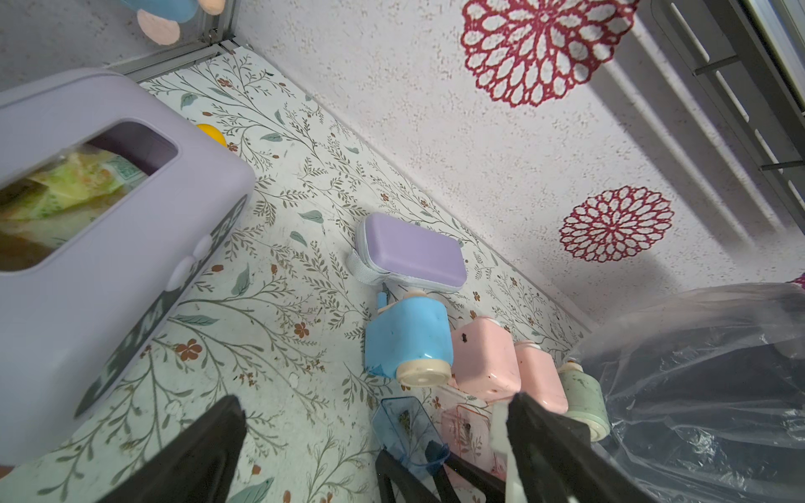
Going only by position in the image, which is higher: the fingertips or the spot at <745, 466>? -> the fingertips
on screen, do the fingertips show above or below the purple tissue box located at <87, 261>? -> below
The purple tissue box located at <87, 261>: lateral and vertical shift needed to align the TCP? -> 0.128 m to the left and 0.029 m up
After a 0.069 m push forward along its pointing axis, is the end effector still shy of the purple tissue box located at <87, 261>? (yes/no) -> no
